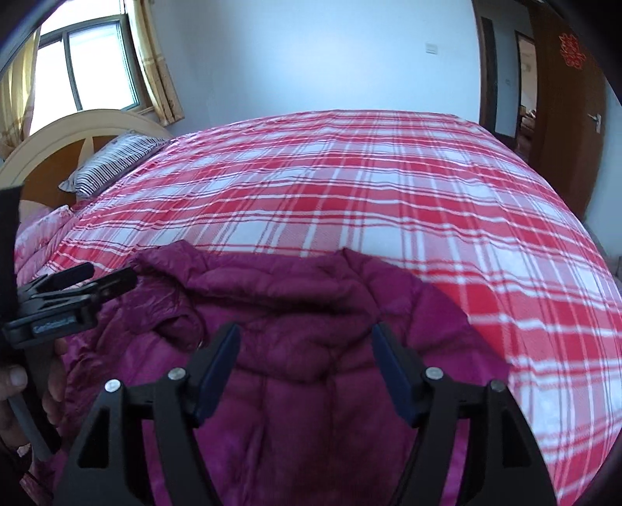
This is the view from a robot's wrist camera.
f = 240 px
From the lens, the striped pillow at pixel (113,164) is about 78.5 cm away.
The surface at (137,339) and the magenta quilted puffer jacket at pixel (307,424) are 16.5 cm apart.
From where the picture was taken, the magenta quilted puffer jacket at pixel (307,424) is about 12.3 cm away.
Given the surface at (456,211) and the surface at (464,180), the farther one from the lens is the surface at (464,180).
The direct distance between the striped pillow at pixel (113,164) and the bed at pixel (350,187) works out to 113.2 cm.
The bed at pixel (350,187) appears at a camera distance of 34.5 cm.
